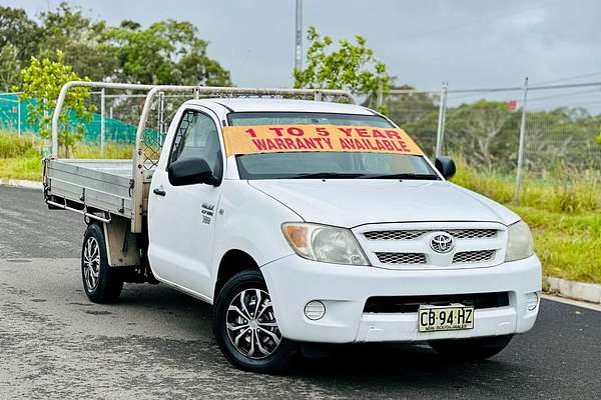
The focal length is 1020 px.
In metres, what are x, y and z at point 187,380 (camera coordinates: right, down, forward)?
(-0.70, 1.12, 6.36)

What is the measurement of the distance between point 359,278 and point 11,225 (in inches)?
399

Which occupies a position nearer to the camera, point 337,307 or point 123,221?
point 337,307

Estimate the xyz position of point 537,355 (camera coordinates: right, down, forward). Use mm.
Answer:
(1727, 1136, 7461)

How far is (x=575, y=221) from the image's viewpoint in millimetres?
15133

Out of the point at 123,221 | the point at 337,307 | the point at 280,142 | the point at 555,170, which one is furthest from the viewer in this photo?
the point at 555,170

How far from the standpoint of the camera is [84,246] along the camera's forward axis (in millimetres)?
9305

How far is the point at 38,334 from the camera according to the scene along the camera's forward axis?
7.61 m

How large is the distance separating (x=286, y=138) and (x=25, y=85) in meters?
23.0

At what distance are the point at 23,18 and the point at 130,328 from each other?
71.5 metres

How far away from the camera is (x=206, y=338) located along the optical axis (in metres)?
7.71

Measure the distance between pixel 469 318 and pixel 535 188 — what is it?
11.8 metres

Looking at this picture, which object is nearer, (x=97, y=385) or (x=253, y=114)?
(x=97, y=385)

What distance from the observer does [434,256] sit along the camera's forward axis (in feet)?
20.0

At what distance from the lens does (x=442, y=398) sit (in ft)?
20.0

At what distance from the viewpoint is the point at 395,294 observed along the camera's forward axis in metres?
5.95

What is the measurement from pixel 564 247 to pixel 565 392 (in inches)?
226

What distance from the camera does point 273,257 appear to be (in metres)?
6.18

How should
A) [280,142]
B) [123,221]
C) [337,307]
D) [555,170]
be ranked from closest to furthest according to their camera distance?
[337,307]
[280,142]
[123,221]
[555,170]

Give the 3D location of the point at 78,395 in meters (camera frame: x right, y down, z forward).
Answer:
(-1.29, 1.14, 5.93)

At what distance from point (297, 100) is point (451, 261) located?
105 inches

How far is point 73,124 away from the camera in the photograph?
30156mm

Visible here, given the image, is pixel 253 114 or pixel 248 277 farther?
pixel 253 114
